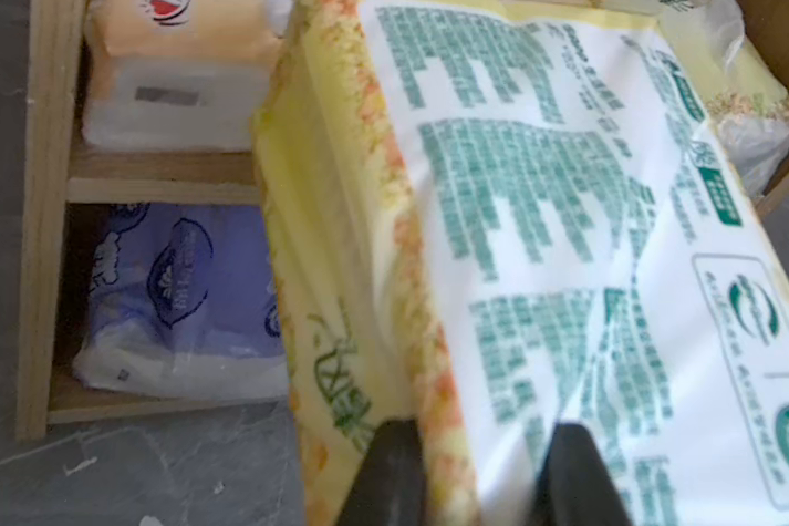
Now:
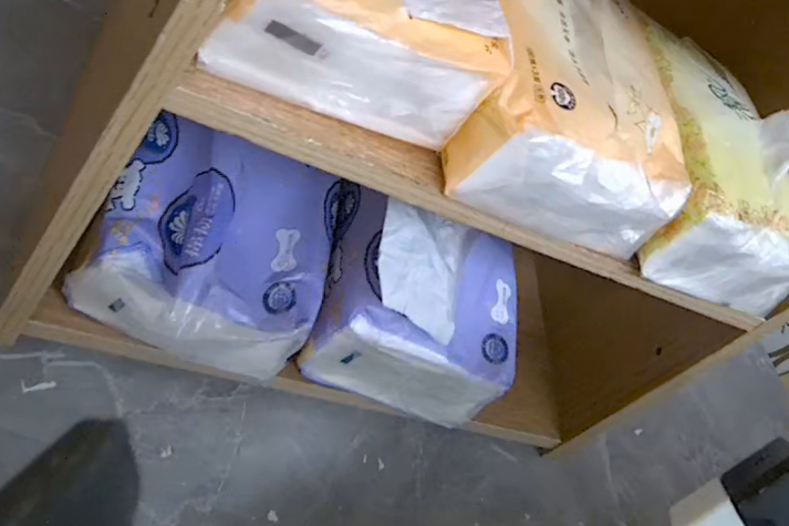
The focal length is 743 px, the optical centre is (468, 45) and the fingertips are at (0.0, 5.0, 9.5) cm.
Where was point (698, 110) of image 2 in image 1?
[632, 17]
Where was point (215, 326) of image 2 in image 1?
[219, 367]
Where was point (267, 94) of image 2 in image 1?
[170, 153]
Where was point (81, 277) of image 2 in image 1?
[83, 359]
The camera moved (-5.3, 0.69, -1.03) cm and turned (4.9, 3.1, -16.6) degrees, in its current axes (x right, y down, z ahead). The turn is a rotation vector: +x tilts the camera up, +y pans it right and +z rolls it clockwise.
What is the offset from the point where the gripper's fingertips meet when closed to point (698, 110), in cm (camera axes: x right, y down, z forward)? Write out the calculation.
In image 1: (632, 17)
Lens distortion: small
Without the rotation = (632, 17) rotated by (-4.9, -3.1, 16.6) degrees = (583, 122)
Parallax in x = 583 - 698 = -115 px
Pixels from centre = 583 - 468 = 115 px
Depth = (focal length * move right - pixels from centre * move ahead) / parallax = (743 * (-5.3) - 115 * (-1.03)) / (-115) = (-3937.9 - (-118.45)) / (-115) = -3819.45 / (-115) = 33.2 cm
Right of the camera: about 10.3 cm
Down from the camera: about 2.7 cm
From the fingertips = (right, down, depth) - fingertips = (10.3, 2.7, 33.2) - (0.0, 5.0, 9.5) = (10.3, -2.3, 23.7) cm
Between the fingers? no
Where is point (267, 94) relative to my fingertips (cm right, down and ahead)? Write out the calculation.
In image 1: (170, 153)
Lens distortion: small
Without the rotation = (170, 153) rotated by (-4.9, -3.1, 16.6) degrees = (90, 122)
Parallax in x = 90 - 267 = -177 px
Pixels from centre = 90 - 468 = -378 px
Depth = (focal length * move right - pixels from centre * move ahead) / parallax = (743 * (-5.3) - (-378) * (-1.03)) / (-177) = (-3937.9 - 389.34) / (-177) = -4327.24 / (-177) = 24.4 cm
Right of the camera = (x - centre x) * depth / focal length = (267 - 468) * 24.4 / 743 = -6.6 cm
Down from the camera = (y - centre y) * depth / focal length = (94 - 45) * 24.4 / 743 = 1.6 cm
From the fingertips = (right, down, depth) - fingertips = (-6.6, 1.6, 24.4) - (0.0, 5.0, 9.5) = (-6.6, -3.4, 14.9) cm
Between the fingers? no
